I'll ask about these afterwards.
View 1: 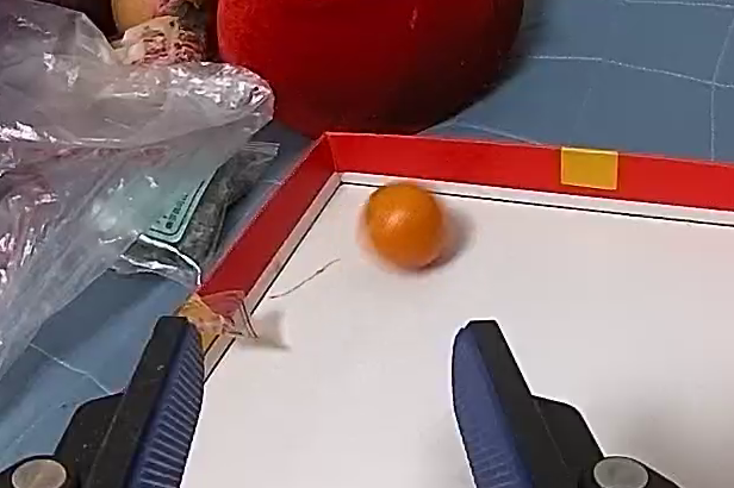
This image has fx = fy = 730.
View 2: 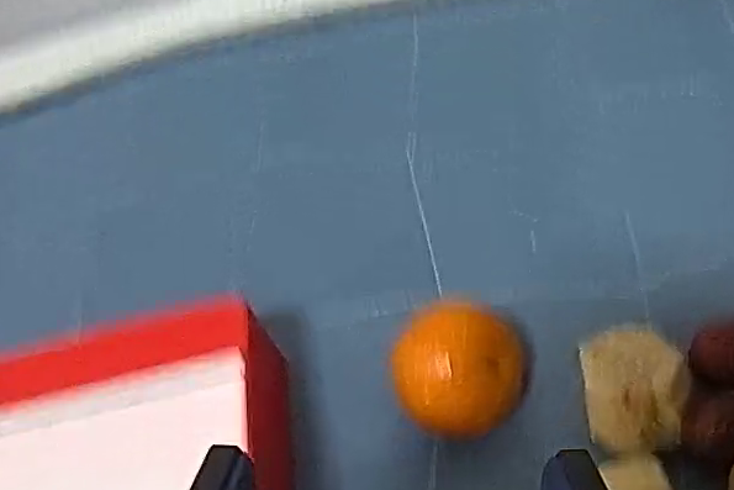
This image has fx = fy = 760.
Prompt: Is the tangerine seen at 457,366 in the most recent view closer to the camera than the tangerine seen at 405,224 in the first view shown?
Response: Yes.

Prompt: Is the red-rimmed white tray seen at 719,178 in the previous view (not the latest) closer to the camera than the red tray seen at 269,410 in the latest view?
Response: No.

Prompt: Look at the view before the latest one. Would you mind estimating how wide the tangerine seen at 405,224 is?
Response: ~1.5 in.

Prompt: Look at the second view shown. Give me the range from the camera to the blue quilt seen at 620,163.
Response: ~9.5 in.

